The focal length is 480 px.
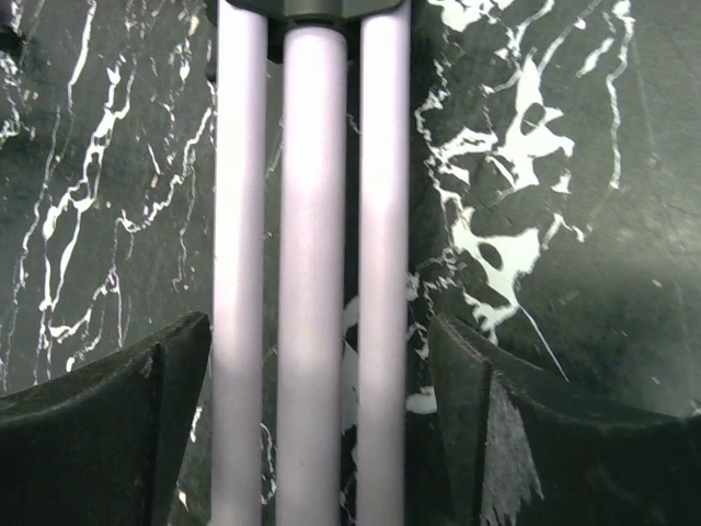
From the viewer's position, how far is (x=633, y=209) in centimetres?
13.0

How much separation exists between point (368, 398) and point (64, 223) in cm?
22.7

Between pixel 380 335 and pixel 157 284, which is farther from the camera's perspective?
pixel 157 284

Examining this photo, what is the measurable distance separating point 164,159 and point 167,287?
62mm

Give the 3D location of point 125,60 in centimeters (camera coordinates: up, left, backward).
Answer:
(10.7, 11.9, -24.8)

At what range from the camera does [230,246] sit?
0.422ft

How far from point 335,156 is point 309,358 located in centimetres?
5.5

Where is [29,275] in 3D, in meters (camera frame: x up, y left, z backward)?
(-0.008, 0.198, -0.285)

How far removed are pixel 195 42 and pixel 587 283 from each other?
0.648ft

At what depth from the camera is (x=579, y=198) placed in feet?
0.45

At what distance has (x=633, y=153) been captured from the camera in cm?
13.0

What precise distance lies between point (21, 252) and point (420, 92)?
26.9 centimetres

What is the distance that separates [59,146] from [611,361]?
30.0cm

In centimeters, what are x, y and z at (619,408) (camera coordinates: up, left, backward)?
(-2.3, -4.2, -7.4)

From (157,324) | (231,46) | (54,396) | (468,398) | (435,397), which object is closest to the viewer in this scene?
(54,396)

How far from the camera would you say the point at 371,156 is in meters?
0.13

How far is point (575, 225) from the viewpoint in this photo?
13.6 cm

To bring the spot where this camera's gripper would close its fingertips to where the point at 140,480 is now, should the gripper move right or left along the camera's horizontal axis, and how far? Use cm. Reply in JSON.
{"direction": "left", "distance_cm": 3.3}

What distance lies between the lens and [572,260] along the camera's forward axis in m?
0.14

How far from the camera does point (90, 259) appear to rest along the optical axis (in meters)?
0.25

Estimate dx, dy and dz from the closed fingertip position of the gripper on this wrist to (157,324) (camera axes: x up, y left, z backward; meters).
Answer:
(-0.010, 0.082, -0.075)

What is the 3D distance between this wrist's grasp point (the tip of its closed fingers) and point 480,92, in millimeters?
90

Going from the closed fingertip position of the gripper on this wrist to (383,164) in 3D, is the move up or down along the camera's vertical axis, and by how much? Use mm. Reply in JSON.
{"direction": "up", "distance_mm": 46}

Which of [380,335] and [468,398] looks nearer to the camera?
[468,398]

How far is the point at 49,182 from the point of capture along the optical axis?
0.28 metres

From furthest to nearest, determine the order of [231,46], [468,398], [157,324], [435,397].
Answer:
1. [157,324]
2. [435,397]
3. [231,46]
4. [468,398]

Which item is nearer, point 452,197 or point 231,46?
point 231,46
